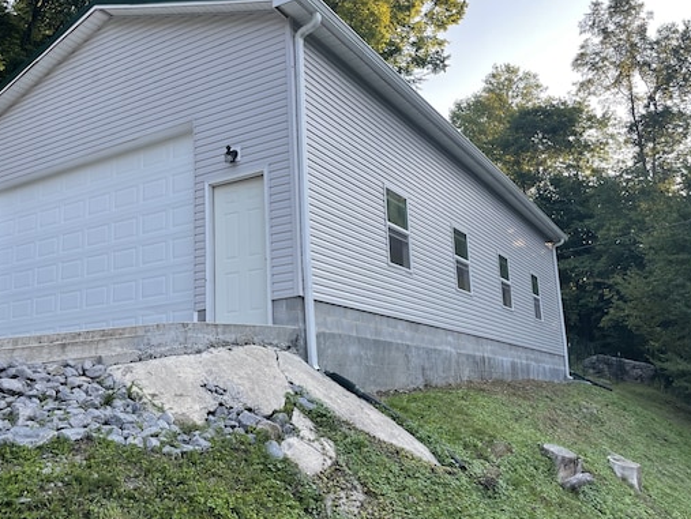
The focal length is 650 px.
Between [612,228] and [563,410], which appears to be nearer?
[563,410]

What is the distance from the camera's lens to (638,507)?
652cm

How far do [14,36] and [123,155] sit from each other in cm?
1461

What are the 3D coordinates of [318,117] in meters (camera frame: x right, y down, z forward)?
(-0.31, -1.63, 7.45)

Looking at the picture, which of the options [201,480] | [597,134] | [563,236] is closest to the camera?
[201,480]

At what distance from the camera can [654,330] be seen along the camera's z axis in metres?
19.9

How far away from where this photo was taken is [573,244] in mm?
26678

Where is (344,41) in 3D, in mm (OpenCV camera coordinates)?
(-18, -2581, 7674)

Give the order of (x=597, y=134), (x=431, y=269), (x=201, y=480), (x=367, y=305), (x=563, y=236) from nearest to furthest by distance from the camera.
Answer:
1. (x=201, y=480)
2. (x=367, y=305)
3. (x=431, y=269)
4. (x=563, y=236)
5. (x=597, y=134)

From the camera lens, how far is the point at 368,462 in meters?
4.42

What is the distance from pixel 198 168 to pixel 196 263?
1173 mm

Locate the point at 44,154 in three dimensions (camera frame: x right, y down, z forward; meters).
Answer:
(-4.42, -1.54, 9.37)

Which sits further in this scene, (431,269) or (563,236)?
(563,236)

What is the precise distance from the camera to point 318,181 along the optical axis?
7.25m

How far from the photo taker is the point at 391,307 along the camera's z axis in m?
8.52

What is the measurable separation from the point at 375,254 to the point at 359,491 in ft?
15.2

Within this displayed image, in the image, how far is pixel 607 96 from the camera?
1179 inches

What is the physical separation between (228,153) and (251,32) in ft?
4.91

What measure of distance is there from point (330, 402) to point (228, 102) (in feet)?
13.2

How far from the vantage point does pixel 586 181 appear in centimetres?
2790

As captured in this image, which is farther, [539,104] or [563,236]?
[539,104]

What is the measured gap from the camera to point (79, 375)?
13.9 feet

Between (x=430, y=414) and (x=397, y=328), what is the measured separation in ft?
6.00
